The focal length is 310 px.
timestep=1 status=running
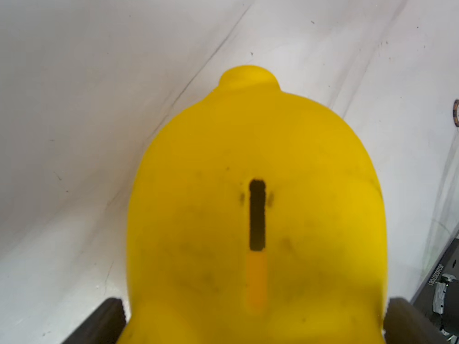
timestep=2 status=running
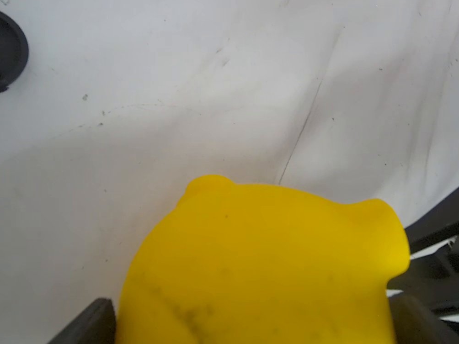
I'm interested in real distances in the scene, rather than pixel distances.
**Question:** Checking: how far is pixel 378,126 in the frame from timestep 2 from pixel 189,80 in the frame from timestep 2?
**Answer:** About 6.1 in.

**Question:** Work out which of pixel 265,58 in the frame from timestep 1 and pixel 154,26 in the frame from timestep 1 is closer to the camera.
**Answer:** Pixel 154,26 in the frame from timestep 1, by the look of it.

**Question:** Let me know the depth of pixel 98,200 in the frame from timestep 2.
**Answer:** Approximately 6.0 in.

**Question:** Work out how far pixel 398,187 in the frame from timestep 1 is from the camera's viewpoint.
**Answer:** It's roughly 13.1 in from the lens.

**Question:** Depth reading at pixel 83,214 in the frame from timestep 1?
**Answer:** The camera is 5.9 in from pixel 83,214 in the frame from timestep 1.

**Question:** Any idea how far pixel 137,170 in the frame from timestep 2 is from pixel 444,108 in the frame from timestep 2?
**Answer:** approx 11.2 in

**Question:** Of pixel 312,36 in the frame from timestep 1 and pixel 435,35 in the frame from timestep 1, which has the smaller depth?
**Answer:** Pixel 312,36 in the frame from timestep 1, I think.

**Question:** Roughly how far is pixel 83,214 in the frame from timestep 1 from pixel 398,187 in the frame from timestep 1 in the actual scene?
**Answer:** roughly 12.4 in

